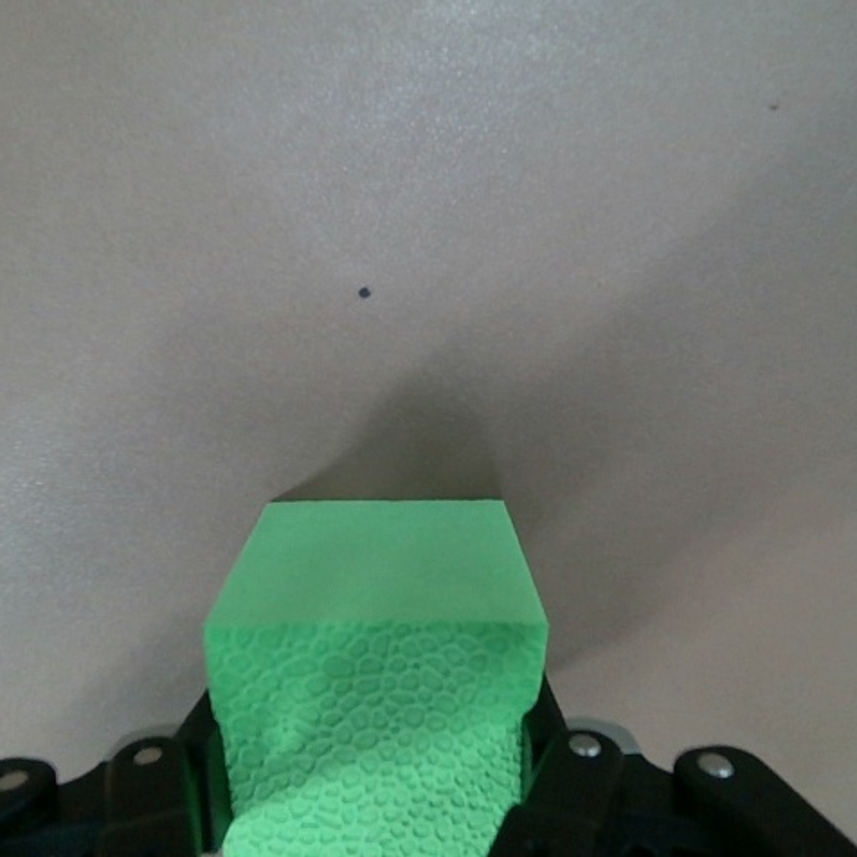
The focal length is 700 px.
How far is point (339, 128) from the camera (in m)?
0.156
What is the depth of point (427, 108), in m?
0.155
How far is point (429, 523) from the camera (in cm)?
16.3
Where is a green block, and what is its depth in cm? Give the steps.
Pixel: (378, 631)
Edge pixels: (209, 678), (541, 678)
Apparent size = 541 - 209 = 332 px
Physical size ≈ 5.8 cm
Distance from the camera = focal length × physical size / apparent size = 700 × 5.8 / 332 = 12.2 cm
